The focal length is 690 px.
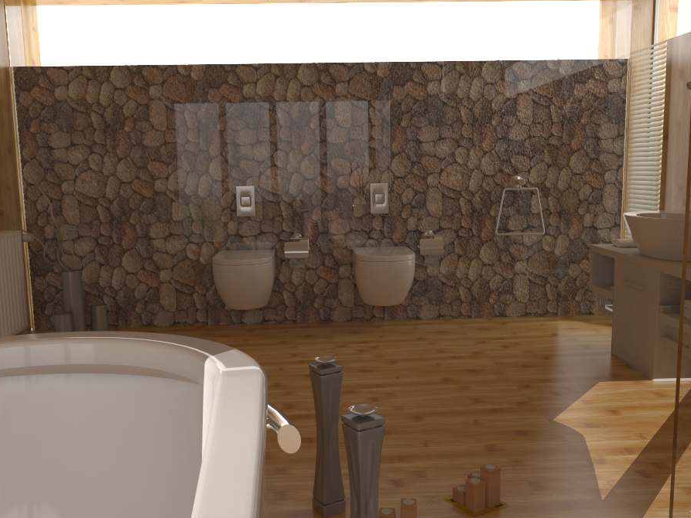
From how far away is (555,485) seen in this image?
2234 millimetres

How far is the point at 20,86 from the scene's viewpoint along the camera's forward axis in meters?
4.35

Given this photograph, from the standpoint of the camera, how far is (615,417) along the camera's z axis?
2.83 metres

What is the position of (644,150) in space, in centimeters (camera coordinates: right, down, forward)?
(189, -69, 438)

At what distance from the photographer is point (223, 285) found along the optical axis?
13.6ft

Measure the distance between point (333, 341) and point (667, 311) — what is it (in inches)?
72.7

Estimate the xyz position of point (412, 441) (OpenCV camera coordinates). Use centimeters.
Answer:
(25, 70, 262)

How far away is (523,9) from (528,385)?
8.26ft

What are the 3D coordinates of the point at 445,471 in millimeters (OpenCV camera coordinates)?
(342, 731, 2347)

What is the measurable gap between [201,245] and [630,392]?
2740 millimetres

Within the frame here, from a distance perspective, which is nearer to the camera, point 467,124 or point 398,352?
point 398,352

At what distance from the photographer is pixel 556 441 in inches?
102

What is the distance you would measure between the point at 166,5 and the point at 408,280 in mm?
2298

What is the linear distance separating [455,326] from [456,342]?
1.32 feet

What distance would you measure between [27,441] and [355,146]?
11.0 feet

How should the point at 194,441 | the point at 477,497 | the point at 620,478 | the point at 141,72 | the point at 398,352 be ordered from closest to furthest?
the point at 194,441 < the point at 477,497 < the point at 620,478 < the point at 398,352 < the point at 141,72

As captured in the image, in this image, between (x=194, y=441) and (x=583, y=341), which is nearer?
(x=194, y=441)

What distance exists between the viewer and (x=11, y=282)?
157 inches

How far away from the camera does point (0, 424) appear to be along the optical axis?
1407 millimetres

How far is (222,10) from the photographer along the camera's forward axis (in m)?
4.35

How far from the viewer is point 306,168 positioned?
177 inches

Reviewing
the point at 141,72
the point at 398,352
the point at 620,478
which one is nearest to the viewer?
the point at 620,478
